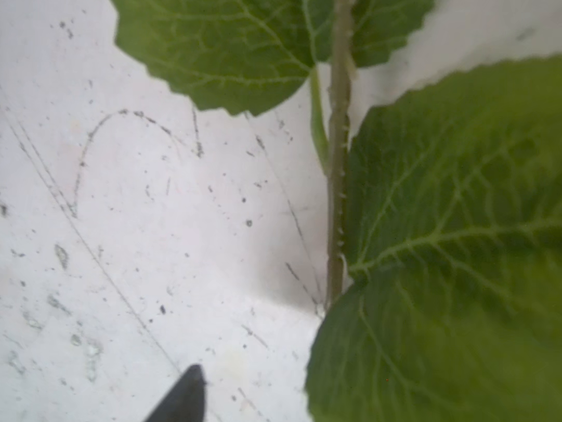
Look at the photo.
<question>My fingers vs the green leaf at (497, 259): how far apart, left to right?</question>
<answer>right: 2.7 cm</answer>
